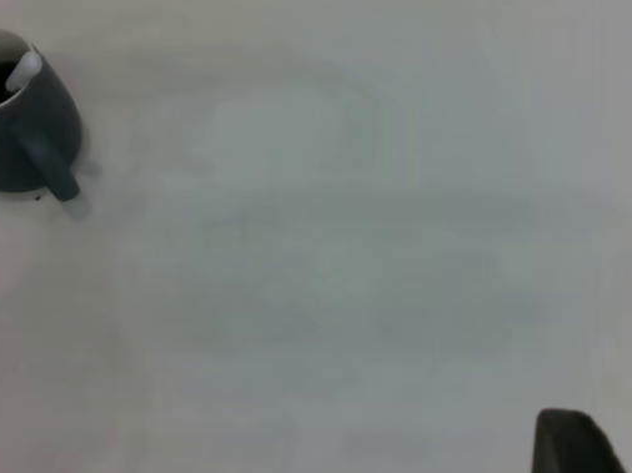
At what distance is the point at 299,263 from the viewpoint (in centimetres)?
53.1

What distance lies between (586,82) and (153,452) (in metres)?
0.433

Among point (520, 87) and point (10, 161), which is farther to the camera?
point (520, 87)

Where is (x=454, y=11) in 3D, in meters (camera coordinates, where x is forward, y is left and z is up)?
(0.652, -0.118, 0.191)

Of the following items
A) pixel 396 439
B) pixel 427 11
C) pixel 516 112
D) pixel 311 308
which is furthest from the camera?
pixel 427 11

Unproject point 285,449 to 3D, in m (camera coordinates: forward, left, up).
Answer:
(0.466, 0.019, -0.132)

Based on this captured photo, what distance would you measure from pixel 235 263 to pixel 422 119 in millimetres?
189

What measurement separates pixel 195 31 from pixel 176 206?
6.74 inches

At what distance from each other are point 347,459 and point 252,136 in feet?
0.842

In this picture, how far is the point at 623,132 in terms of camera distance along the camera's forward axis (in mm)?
588

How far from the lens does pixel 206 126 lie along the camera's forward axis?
592mm

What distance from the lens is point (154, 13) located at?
25.64 inches

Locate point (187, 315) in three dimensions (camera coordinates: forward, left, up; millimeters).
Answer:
(512, 86, -53)

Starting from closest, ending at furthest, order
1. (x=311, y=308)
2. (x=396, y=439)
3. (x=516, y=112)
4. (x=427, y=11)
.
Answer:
(x=396, y=439) < (x=311, y=308) < (x=516, y=112) < (x=427, y=11)

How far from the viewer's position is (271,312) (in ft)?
1.682

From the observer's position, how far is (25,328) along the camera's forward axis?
508mm

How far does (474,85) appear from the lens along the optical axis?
2.006 ft

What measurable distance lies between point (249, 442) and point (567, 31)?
427mm

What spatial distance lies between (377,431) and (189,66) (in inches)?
13.02

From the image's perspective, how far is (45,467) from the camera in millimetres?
462

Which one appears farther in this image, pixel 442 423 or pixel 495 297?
pixel 495 297

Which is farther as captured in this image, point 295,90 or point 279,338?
point 295,90

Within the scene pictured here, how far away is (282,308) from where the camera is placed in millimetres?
514
